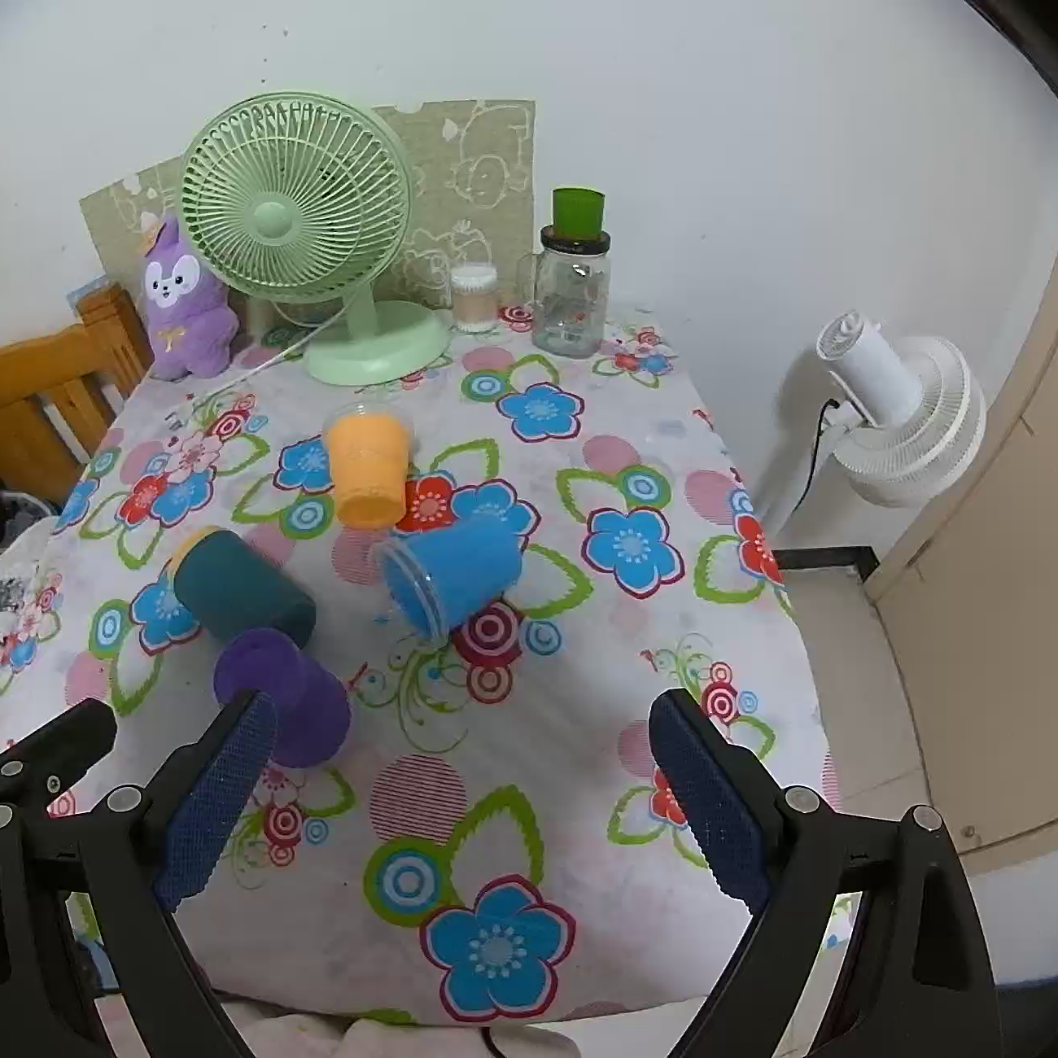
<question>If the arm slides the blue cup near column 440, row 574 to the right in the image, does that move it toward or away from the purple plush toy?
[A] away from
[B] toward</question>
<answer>A</answer>
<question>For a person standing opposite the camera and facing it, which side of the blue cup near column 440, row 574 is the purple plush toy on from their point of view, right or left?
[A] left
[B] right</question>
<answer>B</answer>
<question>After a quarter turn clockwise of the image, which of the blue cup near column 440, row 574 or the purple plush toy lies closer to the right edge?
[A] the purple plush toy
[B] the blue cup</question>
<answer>A</answer>
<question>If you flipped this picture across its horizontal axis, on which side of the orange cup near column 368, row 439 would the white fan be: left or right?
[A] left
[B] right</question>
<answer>B</answer>
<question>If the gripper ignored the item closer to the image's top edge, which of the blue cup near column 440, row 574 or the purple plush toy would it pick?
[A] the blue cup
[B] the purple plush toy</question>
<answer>A</answer>
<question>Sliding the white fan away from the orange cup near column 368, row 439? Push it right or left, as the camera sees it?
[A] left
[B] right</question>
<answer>B</answer>
